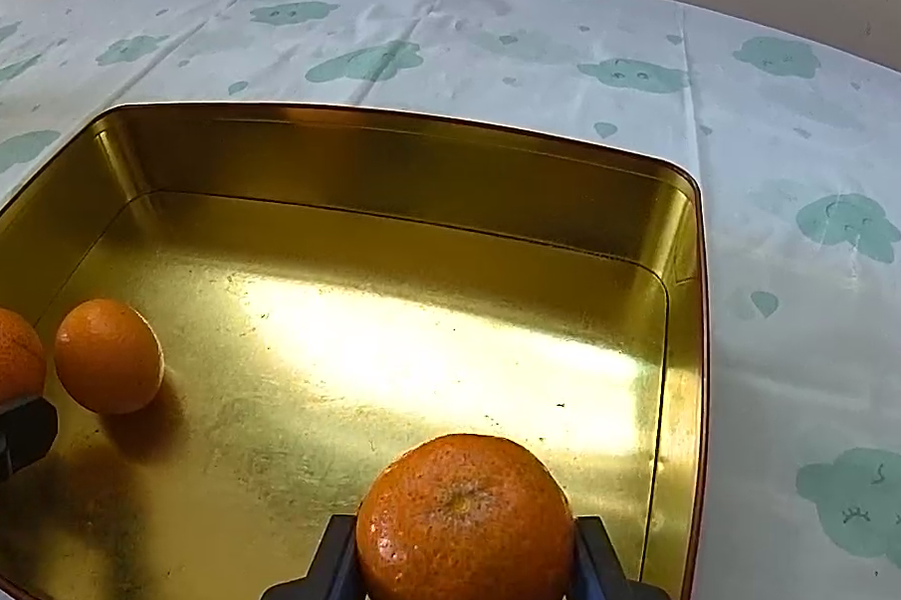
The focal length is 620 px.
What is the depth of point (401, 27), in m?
0.341
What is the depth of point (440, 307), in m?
0.208
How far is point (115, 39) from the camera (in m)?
0.373
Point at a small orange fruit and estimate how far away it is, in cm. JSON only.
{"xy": [464, 529], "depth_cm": 10.0}
